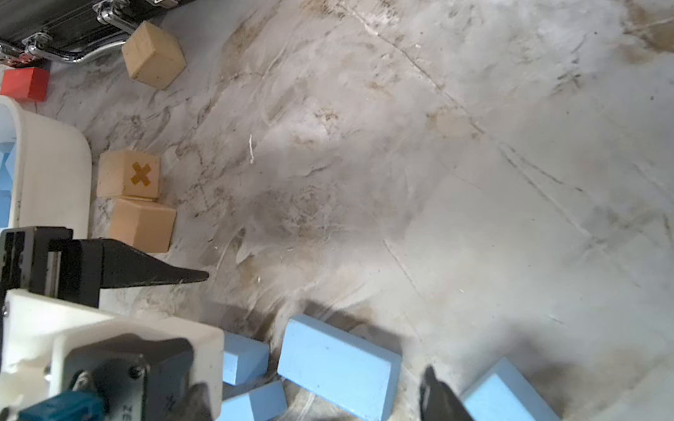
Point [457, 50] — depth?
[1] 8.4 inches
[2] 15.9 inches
1
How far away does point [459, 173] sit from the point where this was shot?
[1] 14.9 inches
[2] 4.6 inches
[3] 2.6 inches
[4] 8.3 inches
4
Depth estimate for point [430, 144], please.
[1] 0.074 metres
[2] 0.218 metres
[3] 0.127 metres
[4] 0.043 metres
2
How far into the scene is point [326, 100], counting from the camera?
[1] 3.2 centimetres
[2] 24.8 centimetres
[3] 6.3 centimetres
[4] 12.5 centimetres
2
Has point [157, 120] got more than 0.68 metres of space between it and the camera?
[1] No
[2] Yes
1
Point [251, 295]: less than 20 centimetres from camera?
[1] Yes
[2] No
2
